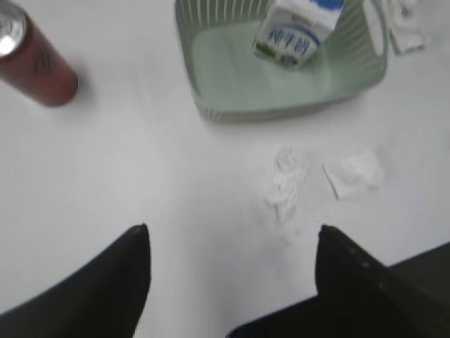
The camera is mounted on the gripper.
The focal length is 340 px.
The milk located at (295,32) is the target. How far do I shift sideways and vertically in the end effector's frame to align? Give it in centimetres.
Shift 6.7 centimetres right and 7.0 centimetres up.
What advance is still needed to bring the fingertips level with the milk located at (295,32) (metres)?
Looks like 0.279 metres.
